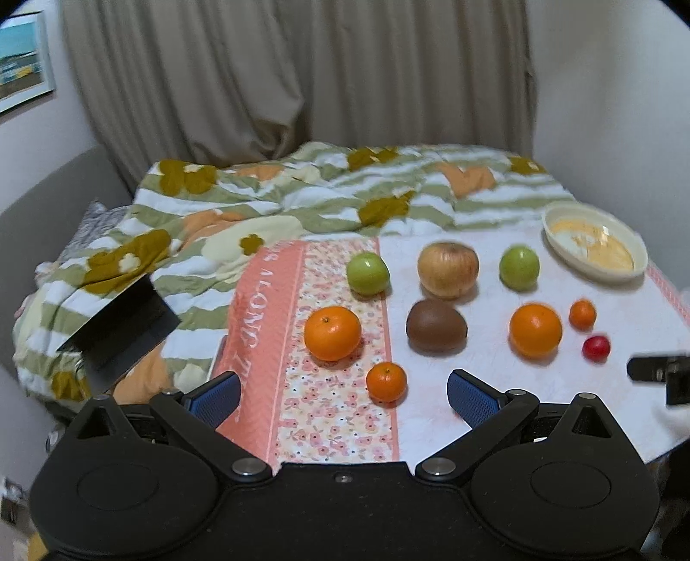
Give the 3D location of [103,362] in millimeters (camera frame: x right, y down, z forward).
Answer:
(-600, 151, 628)

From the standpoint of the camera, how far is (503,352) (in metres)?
0.309

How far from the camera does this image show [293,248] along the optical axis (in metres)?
0.486

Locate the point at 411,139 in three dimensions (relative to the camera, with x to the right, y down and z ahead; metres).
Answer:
(0.325, -0.791, 1.410)

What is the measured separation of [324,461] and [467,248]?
10.70 inches

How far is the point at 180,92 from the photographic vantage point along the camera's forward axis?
3.537 ft

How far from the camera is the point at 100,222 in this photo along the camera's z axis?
1.038 meters

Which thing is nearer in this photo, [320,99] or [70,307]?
[70,307]

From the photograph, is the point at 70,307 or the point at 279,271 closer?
the point at 279,271

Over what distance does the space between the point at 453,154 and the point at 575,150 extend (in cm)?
53.4

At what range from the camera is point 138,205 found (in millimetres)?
965

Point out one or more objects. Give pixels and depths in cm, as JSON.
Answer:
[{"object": "small mandarin", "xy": [386, 382], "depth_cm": 27.6}, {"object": "table", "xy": [431, 414], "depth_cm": 27.3}]

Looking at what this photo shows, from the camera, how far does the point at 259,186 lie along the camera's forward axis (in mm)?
1067

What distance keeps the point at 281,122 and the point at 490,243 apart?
44.38 inches

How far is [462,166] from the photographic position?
1105 mm

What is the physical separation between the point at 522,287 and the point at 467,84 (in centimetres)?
136.5

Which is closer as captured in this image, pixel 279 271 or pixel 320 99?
pixel 279 271

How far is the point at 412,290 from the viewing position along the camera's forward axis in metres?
0.394
